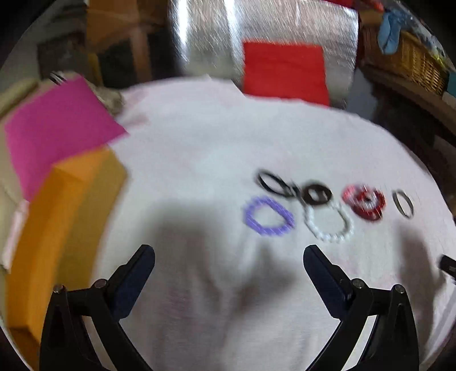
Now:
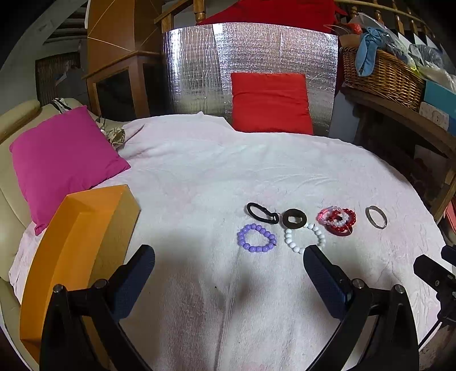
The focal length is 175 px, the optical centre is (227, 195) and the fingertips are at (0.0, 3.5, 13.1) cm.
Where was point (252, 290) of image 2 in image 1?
[261, 282]
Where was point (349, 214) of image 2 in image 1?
[377, 196]
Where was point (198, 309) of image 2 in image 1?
[197, 301]
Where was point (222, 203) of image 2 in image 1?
[228, 171]
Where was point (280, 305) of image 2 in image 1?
[294, 298]
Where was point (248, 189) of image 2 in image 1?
[259, 156]
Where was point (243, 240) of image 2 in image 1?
[252, 218]
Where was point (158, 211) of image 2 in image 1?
[148, 178]
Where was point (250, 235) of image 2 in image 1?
[261, 211]
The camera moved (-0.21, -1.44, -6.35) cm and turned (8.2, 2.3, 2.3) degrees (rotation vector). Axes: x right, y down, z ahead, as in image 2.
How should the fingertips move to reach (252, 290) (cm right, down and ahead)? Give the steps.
Match in image 1: (261, 282)
Lens distortion: too large to triangulate
Depth by eye: about 19.7 cm
Right of the camera: about 3.2 cm
Down from the camera: about 12.0 cm
From the fingertips = (right, down, depth) - fingertips = (3.2, 12.0, 19.7) - (0.0, 3.5, 13.1) = (3.2, 8.5, 6.6) cm
Between the fingers? no
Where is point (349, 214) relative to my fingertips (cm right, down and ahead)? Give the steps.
Match in image 1: (377, 196)
Lens distortion: too large to triangulate
Depth by eye: about 27.0 cm
Right of the camera: about 22.8 cm
Down from the camera: about 3.4 cm
From the fingertips = (right, down, depth) - fingertips = (22.8, 3.4, 27.0) - (0.0, 3.5, 13.1) = (22.8, -0.1, 13.9) cm
Between the fingers? no
